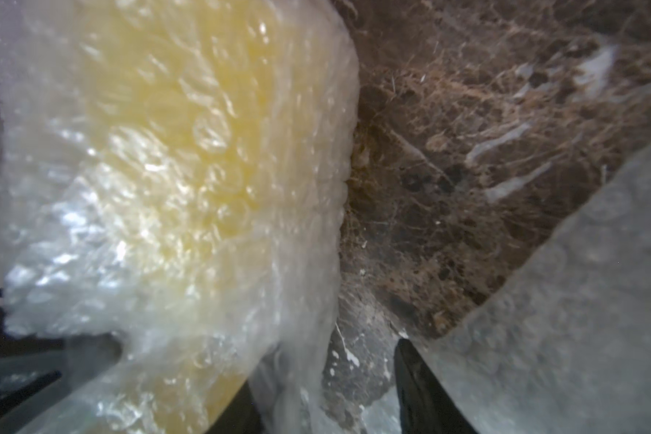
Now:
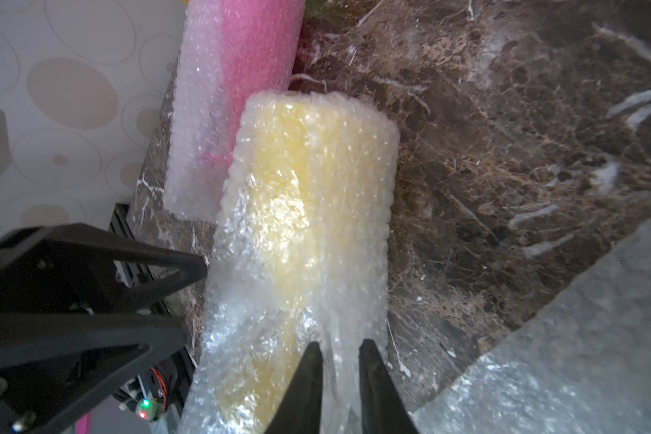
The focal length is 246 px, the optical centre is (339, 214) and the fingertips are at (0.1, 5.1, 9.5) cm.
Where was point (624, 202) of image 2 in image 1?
[621, 106]
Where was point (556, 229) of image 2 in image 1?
[528, 158]
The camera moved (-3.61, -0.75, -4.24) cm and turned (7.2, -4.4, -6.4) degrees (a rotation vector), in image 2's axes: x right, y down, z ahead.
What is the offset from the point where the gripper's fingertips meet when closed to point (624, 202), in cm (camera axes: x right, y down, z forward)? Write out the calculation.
In image 1: (621, 106)
Lens distortion: small
Corrected for the turn = (621, 106) rotated by (-7.2, 4.4, 6.4) degrees = (665, 167)
Disparity in x = 665 − 624 = 41 px
Pixels from centre = 665 − 339 = 326 px
Depth = (focal length × move right − pixels from centre × move ahead) ÷ disparity = (246 × (-3.61) − 326 × (-4.24)) ÷ 41 = (-888.06 − (-1382.24)) ÷ 41 = 494.18 ÷ 41 = 12.1 cm
Right of the camera = (x − centre x) × depth ÷ focal length = (624 − 339) × 12.1 ÷ 246 = 14.0 cm
Down from the camera = (y − centre y) × depth ÷ focal length = (202 − 214) × 12.1 ÷ 246 = -0.6 cm
From the fingertips = (right, down, depth) − fingertips = (14.0, -0.6, 12.1) − (0.1, 5.1, 9.5) = (13.9, -5.7, 2.6) cm
Between the fingers? no
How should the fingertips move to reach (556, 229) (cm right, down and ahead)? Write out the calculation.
In image 1: (528, 158)
Lens distortion: small, but non-square pixels can throw off triangulation
Depth ≈ 13.1 cm
Right of the camera = (x − centre x) × depth ÷ focal length = (556 − 339) × 13.1 ÷ 246 = 11.6 cm
Down from the camera = (y − centre y) × depth ÷ focal length = (229 − 214) × 13.1 ÷ 246 = 0.8 cm
From the fingertips = (right, down, depth) − fingertips = (11.6, 0.8, 13.1) − (0.1, 5.1, 9.5) = (11.5, -4.3, 3.6) cm
Between the fingers? no
